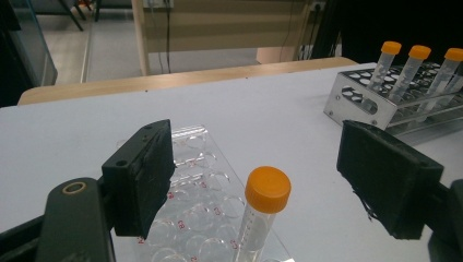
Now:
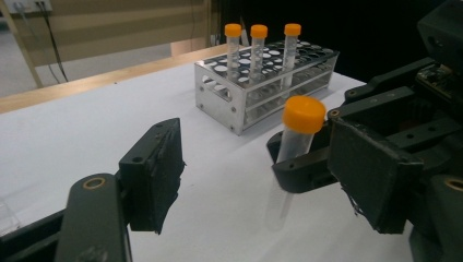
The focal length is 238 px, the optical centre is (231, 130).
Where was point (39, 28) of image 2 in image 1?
[161, 22]
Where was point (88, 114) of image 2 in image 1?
[230, 101]
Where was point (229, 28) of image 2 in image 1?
[389, 46]
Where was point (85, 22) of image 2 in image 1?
[195, 20]
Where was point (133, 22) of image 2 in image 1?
[234, 24]
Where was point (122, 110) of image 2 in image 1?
[257, 103]
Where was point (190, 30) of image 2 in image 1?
[283, 37]
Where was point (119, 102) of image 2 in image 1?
[253, 95]
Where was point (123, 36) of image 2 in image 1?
[223, 36]
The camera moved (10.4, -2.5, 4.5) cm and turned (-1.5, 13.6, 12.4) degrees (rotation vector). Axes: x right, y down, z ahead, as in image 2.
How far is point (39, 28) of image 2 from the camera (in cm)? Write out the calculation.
In image 1: (161, 22)
Lens distortion: small
With the camera's turn undone = (161, 22) rotated by (1.5, -13.6, -12.4) degrees = (66, 27)
Shift in x = 66 - 39 = 27 px
Pixels from centre = 66 - 231 = -165 px
Depth = (focal length × move right - pixels from centre × move ahead) / shift = (238 × 10.4 - (-165) × 4.5) / 27 = (2475.2 - (-742.5)) / 27 = 3217.7 / 27 = 119.2 cm
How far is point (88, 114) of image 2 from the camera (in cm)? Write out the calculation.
In image 1: (230, 101)
Lens distortion: small
With the camera's turn undone = (230, 101) rotated by (1.5, -13.6, -12.4) degrees = (165, 101)
Shift in x = 165 - 88 = 77 px
Pixels from centre = 165 - 231 = -66 px
Depth = (focal length × move right - pixels from centre × move ahead) / shift = (238 × 10.4 - (-66) × 4.5) / 77 = (2475.2 - (-297)) / 77 = 2772.2 / 77 = 36.0 cm
